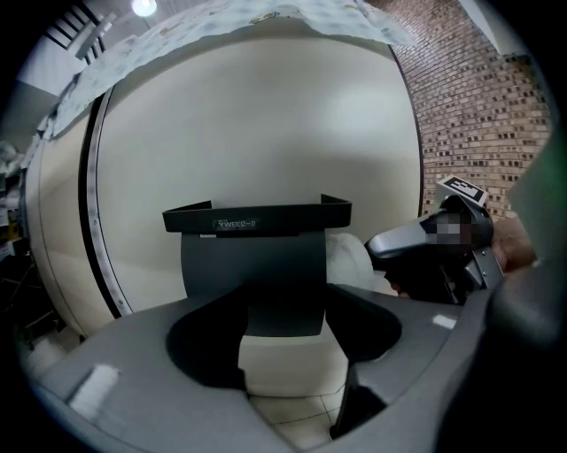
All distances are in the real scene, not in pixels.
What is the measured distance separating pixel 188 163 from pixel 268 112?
6.16 inches

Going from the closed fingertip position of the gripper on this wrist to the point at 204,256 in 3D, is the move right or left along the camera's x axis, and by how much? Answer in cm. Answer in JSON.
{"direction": "left", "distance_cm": 7.1}

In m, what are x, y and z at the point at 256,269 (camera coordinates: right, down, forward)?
(-0.020, 0.033, 0.093)

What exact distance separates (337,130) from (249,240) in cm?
21.0

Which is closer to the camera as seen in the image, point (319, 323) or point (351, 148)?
point (319, 323)

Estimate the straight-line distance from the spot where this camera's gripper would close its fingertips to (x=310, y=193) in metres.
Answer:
0.136

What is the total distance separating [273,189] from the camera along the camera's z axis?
0.642 feet

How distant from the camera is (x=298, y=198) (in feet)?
0.650

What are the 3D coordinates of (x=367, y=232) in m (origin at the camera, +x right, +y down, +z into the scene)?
(0.145, 0.015, 0.209)

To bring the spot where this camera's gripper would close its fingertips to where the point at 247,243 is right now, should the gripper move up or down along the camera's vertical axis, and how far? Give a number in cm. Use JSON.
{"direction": "up", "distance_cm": 3.9}

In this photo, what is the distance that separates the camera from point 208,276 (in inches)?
3.68

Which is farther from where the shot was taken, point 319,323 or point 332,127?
point 332,127

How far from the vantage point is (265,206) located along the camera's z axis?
98 mm

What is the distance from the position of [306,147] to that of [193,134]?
7.53 inches

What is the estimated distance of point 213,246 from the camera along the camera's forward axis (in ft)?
0.315

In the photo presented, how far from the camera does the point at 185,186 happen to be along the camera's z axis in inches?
7.67

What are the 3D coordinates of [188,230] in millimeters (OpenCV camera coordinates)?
(-83, 6, 101)

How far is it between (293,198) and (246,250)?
0.126 meters

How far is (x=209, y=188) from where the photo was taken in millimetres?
195

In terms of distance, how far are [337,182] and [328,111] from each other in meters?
0.119

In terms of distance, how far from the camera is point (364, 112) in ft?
0.550

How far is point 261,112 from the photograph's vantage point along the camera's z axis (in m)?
0.172

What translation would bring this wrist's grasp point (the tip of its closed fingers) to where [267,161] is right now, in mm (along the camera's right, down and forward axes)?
(-33, -147, 78)

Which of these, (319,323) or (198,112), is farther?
(198,112)

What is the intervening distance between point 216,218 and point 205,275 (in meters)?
0.047
